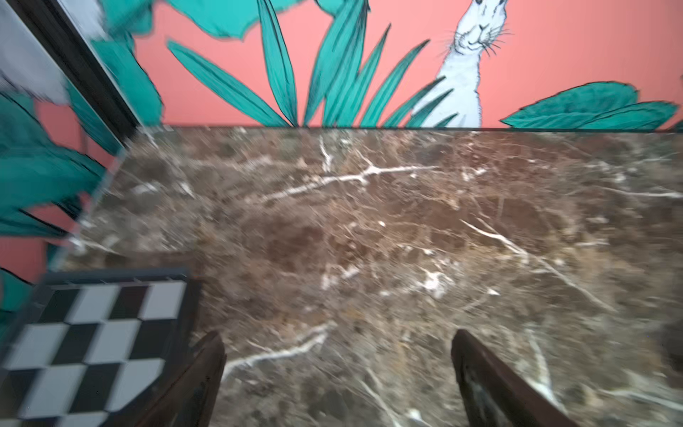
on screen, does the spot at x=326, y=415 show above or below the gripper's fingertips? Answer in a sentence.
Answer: The spot at x=326, y=415 appears below the gripper's fingertips in the image.
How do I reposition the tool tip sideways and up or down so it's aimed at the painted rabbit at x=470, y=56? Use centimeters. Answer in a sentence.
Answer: For the TCP to aim directly at the painted rabbit at x=470, y=56, the required in-plane correction is 20.7 cm right and 11.6 cm up.
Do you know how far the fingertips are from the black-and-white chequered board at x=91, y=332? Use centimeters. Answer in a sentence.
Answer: From the fingertips, the distance to the black-and-white chequered board at x=91, y=332 comes to 21.4 cm.
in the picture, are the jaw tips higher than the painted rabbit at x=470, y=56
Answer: No.
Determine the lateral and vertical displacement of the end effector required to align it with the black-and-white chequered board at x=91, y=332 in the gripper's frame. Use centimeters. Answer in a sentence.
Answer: The sideways and vertical offset from the gripper's axis to the black-and-white chequered board at x=91, y=332 is 18.9 cm left and 7.8 cm down.
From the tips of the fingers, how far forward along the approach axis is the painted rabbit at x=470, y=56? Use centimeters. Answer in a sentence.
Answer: Along the tool axis, the painted rabbit at x=470, y=56 sits beyond the tool tip by 36.1 cm.
